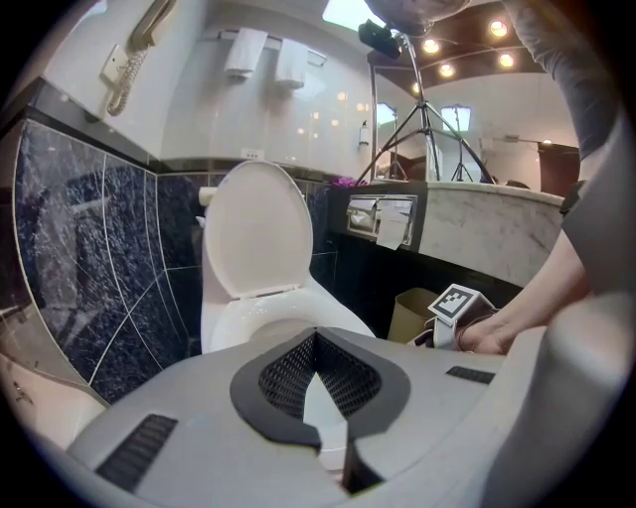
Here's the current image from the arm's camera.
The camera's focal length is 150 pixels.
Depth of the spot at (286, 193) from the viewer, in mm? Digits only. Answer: 505
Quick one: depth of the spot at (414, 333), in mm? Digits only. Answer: 537
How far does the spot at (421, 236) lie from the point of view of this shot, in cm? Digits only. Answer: 41.5
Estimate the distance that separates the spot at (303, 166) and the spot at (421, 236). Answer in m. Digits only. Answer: 0.622
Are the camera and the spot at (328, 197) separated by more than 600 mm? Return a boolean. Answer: true
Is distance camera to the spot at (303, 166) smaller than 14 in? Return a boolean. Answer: false
